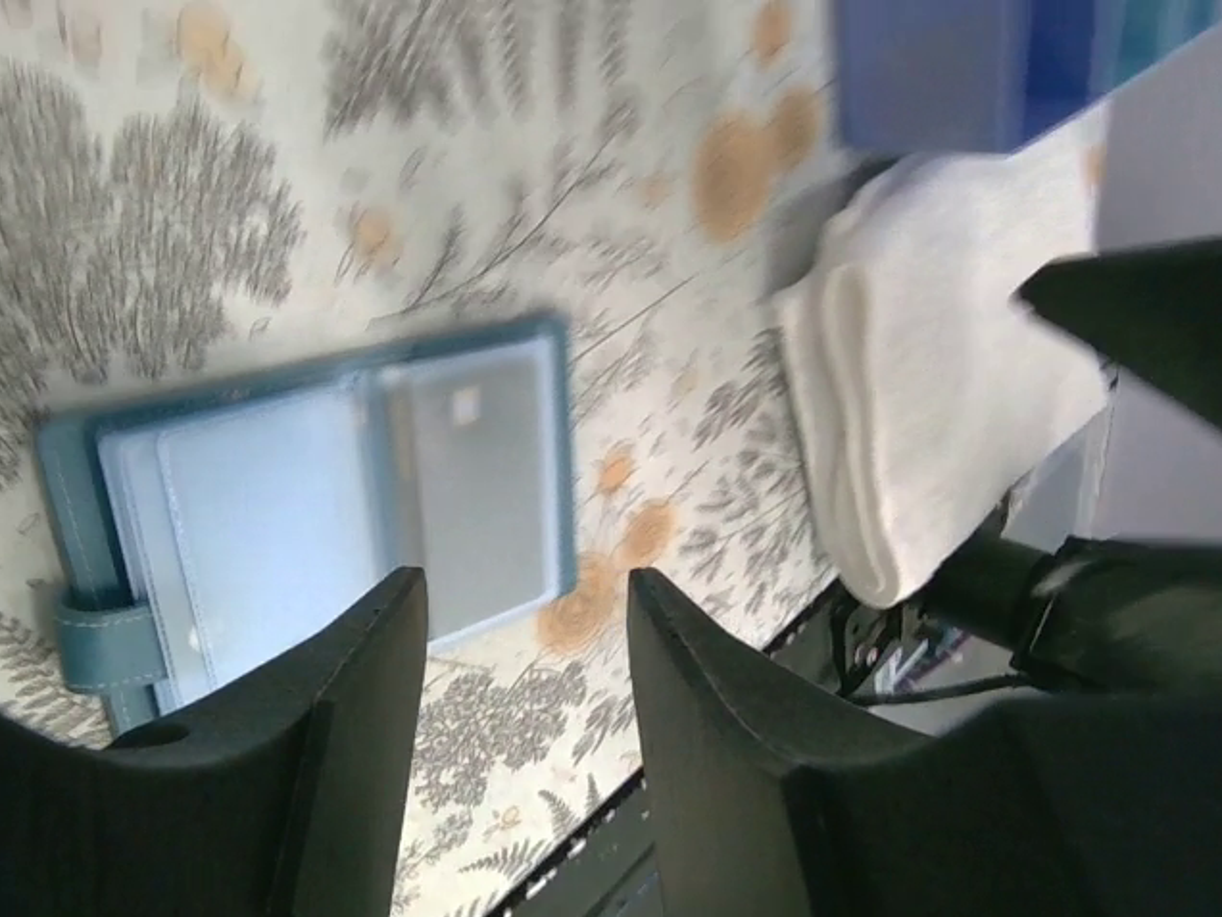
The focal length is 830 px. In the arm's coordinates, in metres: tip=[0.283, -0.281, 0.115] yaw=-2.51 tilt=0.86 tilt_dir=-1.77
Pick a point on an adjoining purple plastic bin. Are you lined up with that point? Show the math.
Adjoining purple plastic bin: pixel (965, 72)
Going straight down, the gripper lands at: (298, 449)
Error right in the image ~ 0.242 m
Error up in the image ~ 0.105 m
Image right, in the arm's axes = (cos(yaw), sin(yaw)) = (cos(-2.51), sin(-2.51)) = (-0.807, -0.590)
Image up, in the arm's axes = (-sin(yaw), cos(yaw)) = (0.590, -0.807)
Move = error right * image right + error up * image up = 0.242 * (-0.807, -0.590) + 0.105 * (0.590, -0.807) = (-0.133, -0.228) m
Target = tip + move = (0.283, -0.281) + (-0.133, -0.228) = (0.150, -0.509) m
Length of the move = sqrt((-0.133)**2 + (-0.228)**2) = 0.264 m
Lined up (within 0.02 m)? 0.264 >= 0.02, so no
